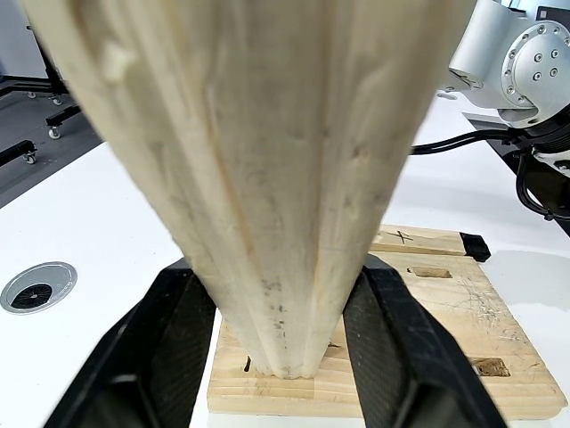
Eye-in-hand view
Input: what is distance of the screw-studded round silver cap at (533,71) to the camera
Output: 0.192 m.
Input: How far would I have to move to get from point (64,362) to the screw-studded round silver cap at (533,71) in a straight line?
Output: 0.406 m.
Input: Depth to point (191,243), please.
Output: 0.057 m.
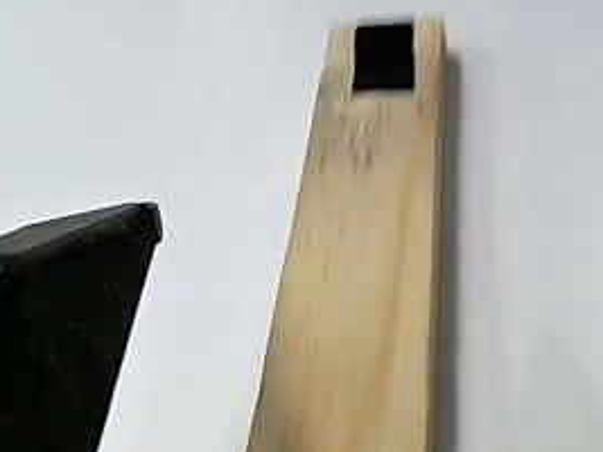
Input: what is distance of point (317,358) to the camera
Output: 0.115 m.
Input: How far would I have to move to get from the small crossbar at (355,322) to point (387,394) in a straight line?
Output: 0.013 m.
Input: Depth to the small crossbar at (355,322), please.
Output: 0.116 m.
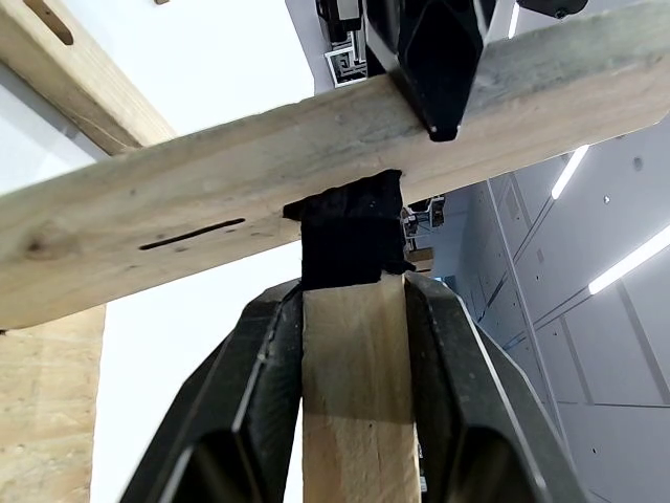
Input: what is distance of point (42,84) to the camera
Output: 0.144 m.
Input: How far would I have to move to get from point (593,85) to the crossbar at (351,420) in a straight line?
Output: 0.097 m.
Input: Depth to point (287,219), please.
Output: 0.094 m.
